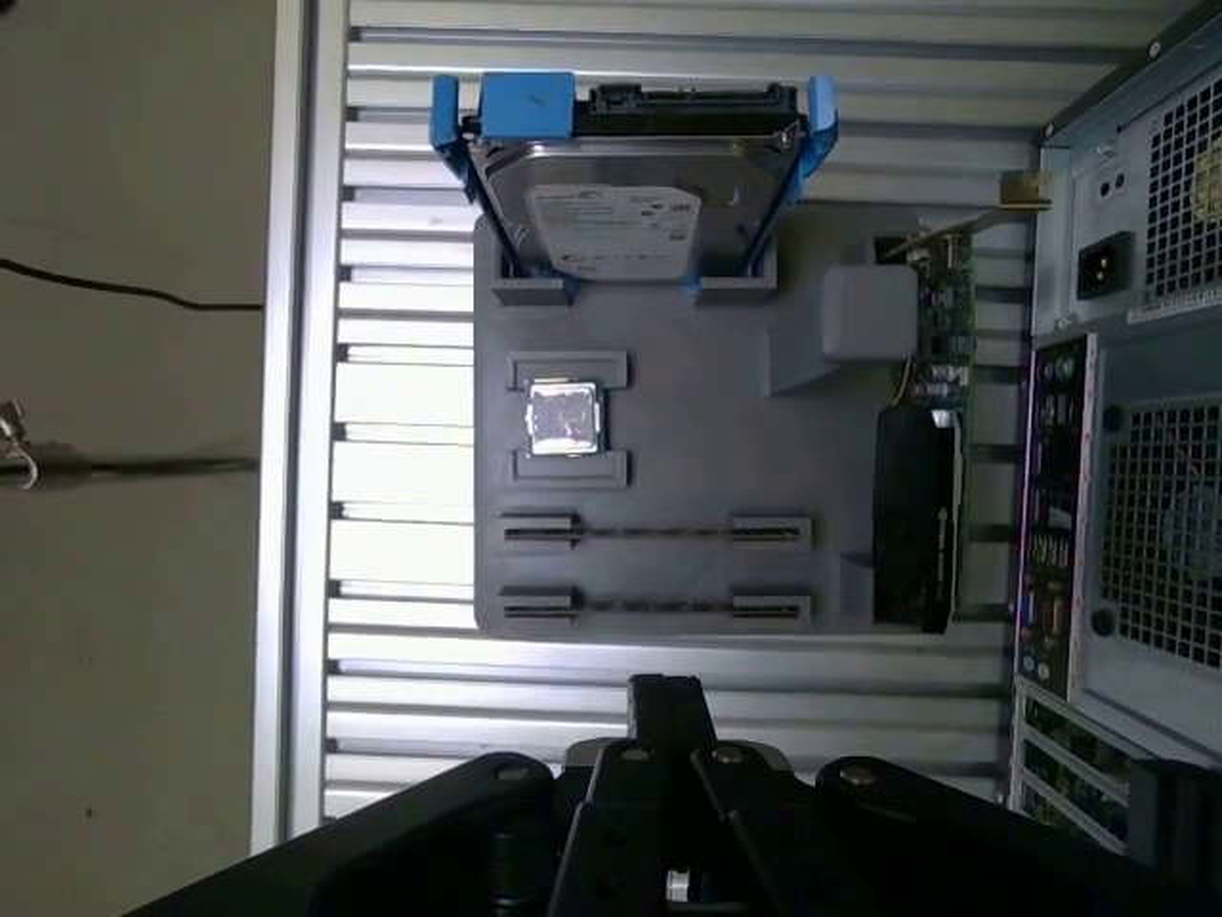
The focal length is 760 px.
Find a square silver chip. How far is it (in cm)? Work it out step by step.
Position in the image: (562, 405)
Endpoints: (526, 418), (600, 418)
Size in pixels = 600 - 526 = 74 px
Actual size ≈ 3.5 cm
Depth = focal length · actual size / size in pixels = 760 · 3.5 / 74 = 35.9 cm
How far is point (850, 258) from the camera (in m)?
0.34
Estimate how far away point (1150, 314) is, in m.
0.28
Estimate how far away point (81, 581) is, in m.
1.20
